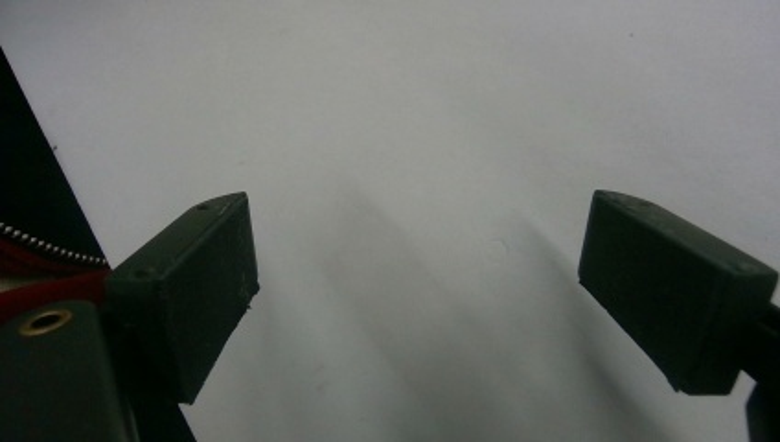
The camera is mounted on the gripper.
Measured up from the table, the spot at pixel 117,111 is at 0.000 meters.
